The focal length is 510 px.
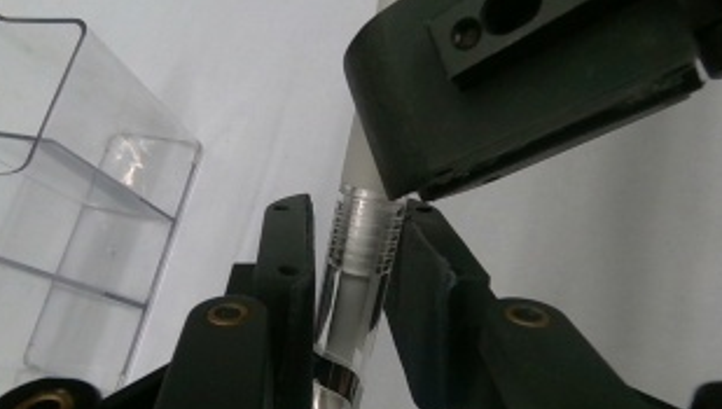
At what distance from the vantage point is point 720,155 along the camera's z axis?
198mm

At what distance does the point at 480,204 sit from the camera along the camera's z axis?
208 mm

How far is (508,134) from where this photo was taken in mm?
62

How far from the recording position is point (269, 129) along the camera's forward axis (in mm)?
241

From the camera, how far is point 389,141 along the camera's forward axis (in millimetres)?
69

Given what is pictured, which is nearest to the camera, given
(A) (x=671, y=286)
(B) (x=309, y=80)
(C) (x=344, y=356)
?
(C) (x=344, y=356)

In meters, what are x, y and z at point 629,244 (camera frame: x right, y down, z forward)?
(0.096, 0.015, 0.192)

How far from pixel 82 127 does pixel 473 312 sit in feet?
0.499

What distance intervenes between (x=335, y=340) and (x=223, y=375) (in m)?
0.027

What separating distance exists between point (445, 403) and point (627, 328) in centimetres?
13.0

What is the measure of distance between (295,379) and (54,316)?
134 mm

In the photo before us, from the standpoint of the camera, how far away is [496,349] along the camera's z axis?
6.5cm

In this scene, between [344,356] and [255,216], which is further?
[255,216]

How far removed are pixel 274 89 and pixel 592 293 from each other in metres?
0.165

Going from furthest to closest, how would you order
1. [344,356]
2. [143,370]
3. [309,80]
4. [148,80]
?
[148,80]
[309,80]
[143,370]
[344,356]

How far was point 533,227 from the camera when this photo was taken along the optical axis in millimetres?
200

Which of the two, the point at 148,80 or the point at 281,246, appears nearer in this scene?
the point at 281,246

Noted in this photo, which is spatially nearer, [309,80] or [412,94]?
[412,94]

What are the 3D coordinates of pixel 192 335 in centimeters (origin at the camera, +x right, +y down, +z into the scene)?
(-2.2, 1.7, 6.5)

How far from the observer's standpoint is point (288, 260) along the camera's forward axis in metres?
0.083

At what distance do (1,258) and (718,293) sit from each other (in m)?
0.233

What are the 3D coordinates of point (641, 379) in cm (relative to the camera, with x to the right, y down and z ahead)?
(9.3, 5.9, 17.5)

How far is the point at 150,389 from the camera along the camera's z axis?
0.210ft
